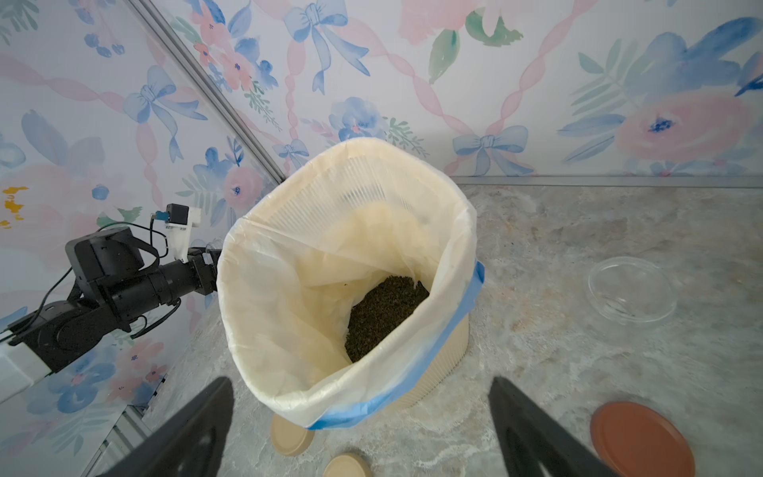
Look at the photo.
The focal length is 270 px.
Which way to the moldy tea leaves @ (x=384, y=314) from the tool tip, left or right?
Right.
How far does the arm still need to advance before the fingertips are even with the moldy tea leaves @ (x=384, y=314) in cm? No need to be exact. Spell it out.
Thirty-one centimetres.
